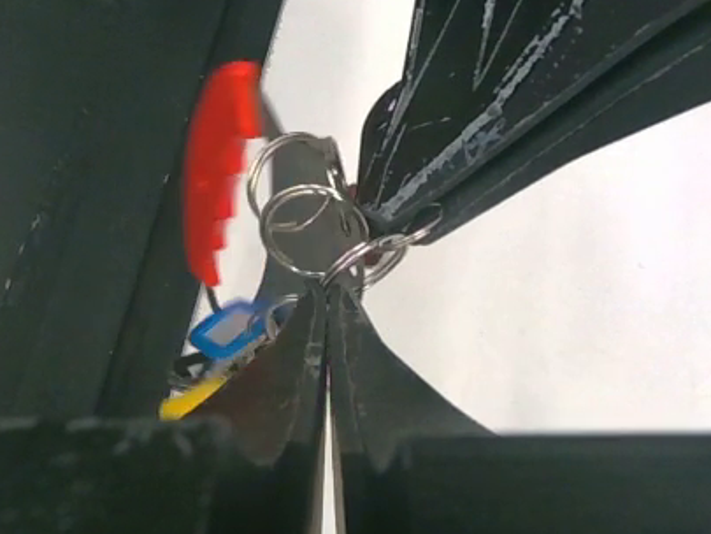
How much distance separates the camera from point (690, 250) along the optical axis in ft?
1.768

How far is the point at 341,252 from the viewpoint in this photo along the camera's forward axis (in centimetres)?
15.9

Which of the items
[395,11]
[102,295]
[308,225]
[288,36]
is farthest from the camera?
[395,11]

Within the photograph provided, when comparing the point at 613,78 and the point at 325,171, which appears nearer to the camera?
the point at 613,78

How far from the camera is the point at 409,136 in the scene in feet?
0.467

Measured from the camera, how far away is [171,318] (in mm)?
375

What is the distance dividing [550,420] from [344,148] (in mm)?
221

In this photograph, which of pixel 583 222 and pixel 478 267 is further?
pixel 583 222

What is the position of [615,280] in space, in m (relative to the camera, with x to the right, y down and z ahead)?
(0.188, 0.009, 0.502)

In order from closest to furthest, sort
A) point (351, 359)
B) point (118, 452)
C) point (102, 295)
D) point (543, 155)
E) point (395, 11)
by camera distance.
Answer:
point (118, 452) < point (351, 359) < point (543, 155) < point (102, 295) < point (395, 11)

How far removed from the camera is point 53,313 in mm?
349

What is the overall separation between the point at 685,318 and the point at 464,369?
0.651 feet

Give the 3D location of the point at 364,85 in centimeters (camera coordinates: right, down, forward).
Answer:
(0.6, -12.3, 45.8)

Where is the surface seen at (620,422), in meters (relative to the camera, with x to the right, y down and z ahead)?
(0.180, 0.105, 0.476)

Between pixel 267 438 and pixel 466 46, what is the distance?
95 mm

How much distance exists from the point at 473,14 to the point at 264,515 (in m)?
0.118

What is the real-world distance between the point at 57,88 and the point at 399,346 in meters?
0.250

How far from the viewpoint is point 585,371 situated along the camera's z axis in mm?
475

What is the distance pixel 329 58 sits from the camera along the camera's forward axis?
453 mm

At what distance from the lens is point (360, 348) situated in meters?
0.110

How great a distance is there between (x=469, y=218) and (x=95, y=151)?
0.946 ft

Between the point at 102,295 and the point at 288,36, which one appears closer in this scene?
the point at 102,295

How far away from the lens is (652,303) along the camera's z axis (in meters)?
0.512
